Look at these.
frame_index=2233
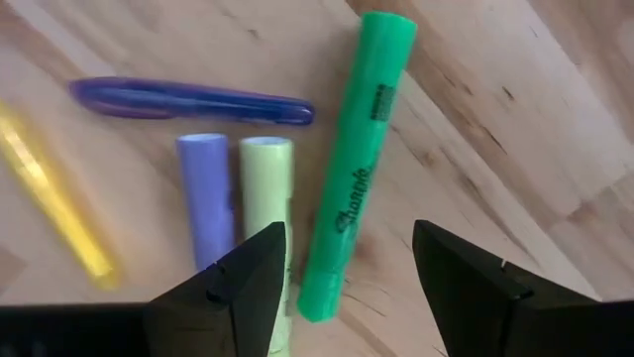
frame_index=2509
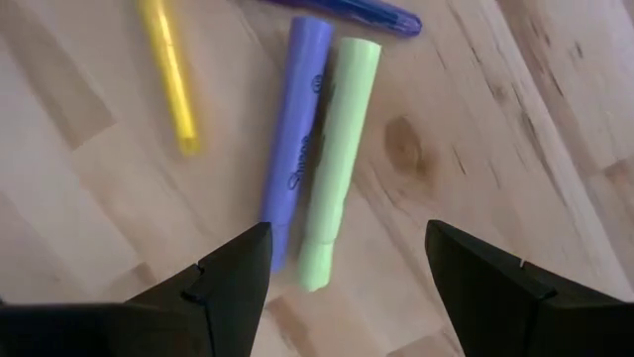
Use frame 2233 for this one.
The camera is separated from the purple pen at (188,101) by 11.7 cm.
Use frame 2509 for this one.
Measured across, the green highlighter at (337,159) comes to 1.6 cm.
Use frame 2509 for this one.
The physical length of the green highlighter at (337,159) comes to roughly 12.3 cm.
